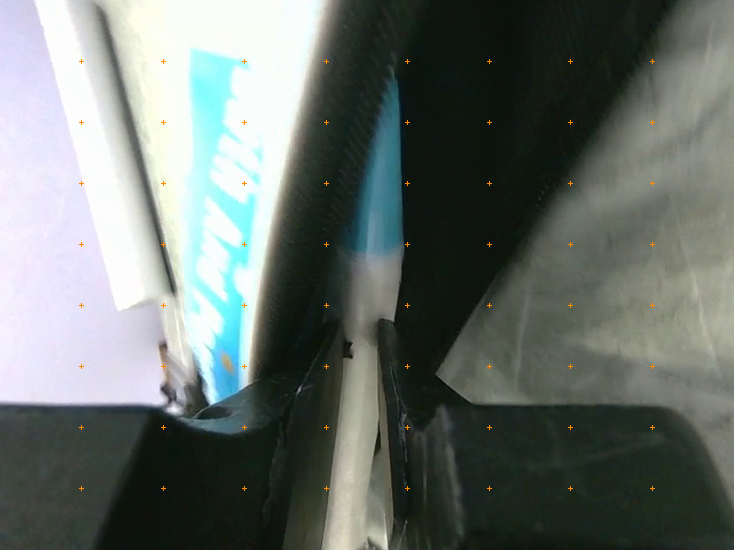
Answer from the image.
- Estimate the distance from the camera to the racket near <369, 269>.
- 13.2 cm.
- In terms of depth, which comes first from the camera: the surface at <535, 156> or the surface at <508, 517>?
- The surface at <508, 517>.
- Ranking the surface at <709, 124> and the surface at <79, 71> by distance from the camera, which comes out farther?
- The surface at <79, 71>.
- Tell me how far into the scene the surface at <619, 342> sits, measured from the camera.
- 11.0 cm.
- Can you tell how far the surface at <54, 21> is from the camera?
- 55.1 cm.
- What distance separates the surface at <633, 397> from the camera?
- 11.0 cm.
